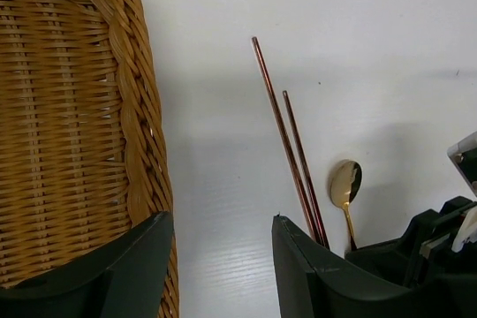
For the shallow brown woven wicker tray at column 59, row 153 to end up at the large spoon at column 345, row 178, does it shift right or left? Right.
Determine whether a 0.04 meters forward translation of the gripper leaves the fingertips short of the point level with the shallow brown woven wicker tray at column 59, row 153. Yes.
